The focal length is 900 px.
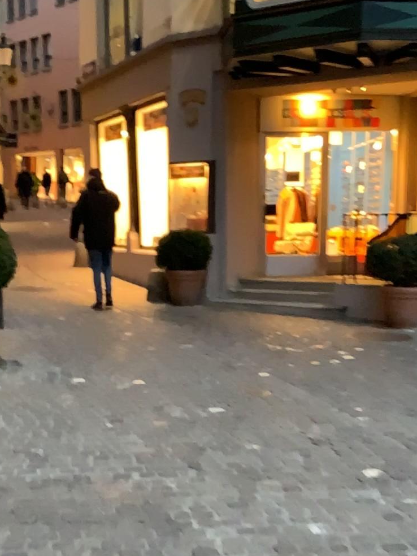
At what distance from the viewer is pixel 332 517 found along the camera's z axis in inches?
150

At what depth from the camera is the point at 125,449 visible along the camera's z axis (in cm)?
482

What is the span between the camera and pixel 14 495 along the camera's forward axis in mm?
4002

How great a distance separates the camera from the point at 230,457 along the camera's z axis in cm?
471
